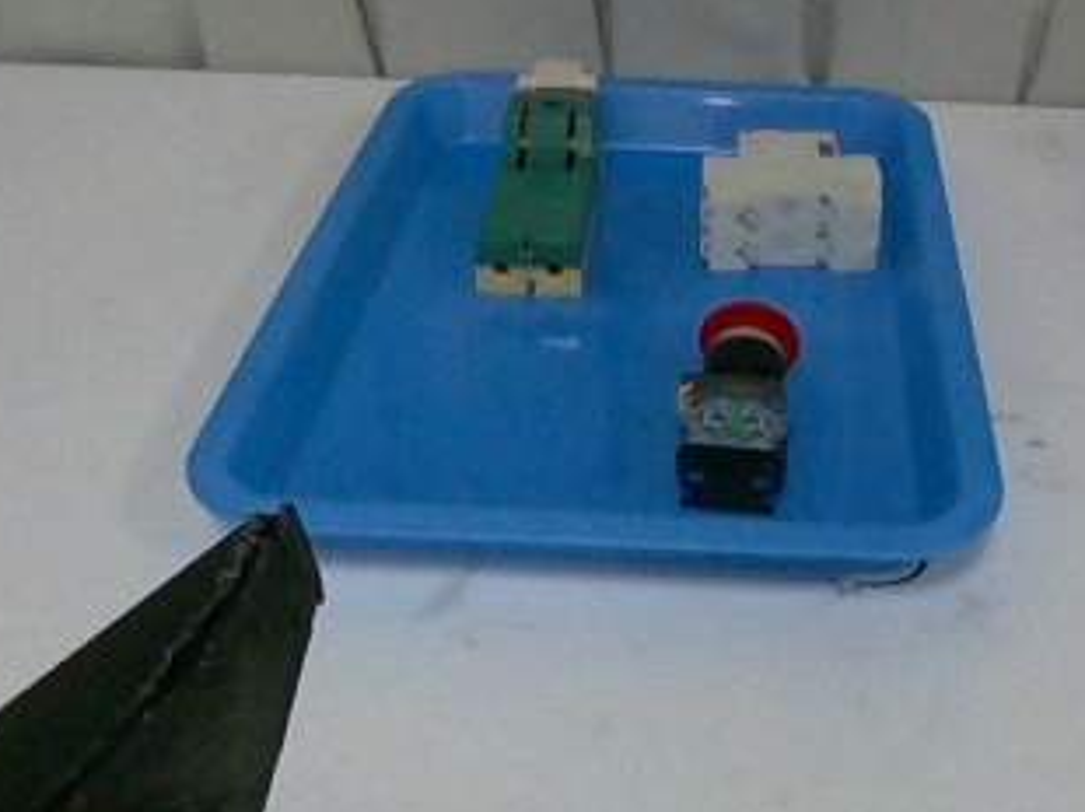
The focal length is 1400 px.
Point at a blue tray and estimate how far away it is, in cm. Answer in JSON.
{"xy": [418, 386], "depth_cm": 53.0}
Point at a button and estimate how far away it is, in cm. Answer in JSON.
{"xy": [740, 404], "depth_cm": 47.6}
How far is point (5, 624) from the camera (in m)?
0.425
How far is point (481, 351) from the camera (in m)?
0.550
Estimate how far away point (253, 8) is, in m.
0.733
